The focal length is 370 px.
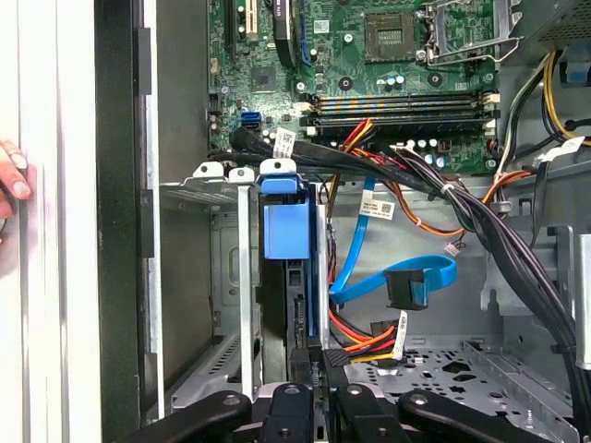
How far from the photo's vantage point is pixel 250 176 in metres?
0.176

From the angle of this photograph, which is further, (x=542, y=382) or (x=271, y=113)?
(x=271, y=113)

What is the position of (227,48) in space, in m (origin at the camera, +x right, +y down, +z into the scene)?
(-0.057, -0.155, 0.319)

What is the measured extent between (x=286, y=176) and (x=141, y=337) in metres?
0.101

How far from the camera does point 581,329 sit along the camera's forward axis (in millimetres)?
163

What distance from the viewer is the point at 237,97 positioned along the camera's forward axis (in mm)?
319

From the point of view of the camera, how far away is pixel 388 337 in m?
0.182

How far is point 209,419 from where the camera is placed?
0.099 meters

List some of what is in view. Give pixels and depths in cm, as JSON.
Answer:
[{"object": "disk", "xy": [285, 227], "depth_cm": 17.5}]

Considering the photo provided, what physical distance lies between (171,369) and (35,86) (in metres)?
0.320

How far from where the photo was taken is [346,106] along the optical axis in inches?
12.00

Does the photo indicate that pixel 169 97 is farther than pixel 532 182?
No

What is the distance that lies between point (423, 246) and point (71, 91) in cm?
36.3

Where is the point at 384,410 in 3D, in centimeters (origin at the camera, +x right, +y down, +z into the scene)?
(2.5, 5.2, 10.2)

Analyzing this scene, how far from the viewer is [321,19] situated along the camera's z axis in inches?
12.44

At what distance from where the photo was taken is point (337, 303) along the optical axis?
0.781ft

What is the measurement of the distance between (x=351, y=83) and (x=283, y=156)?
0.113 metres

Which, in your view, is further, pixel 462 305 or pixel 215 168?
pixel 462 305
